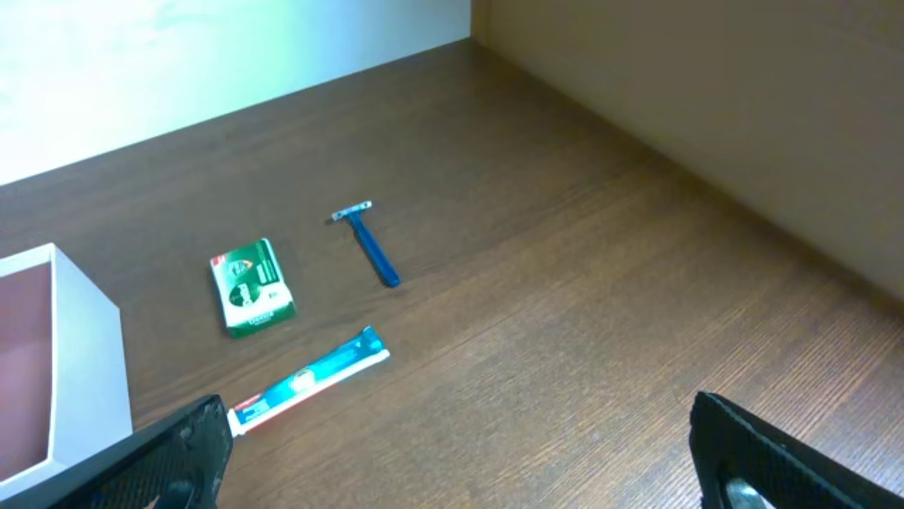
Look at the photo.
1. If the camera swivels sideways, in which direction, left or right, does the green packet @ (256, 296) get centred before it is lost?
Left
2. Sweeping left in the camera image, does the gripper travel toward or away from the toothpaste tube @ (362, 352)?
Toward
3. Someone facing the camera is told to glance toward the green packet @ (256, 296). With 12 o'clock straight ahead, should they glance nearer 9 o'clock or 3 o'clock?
3 o'clock
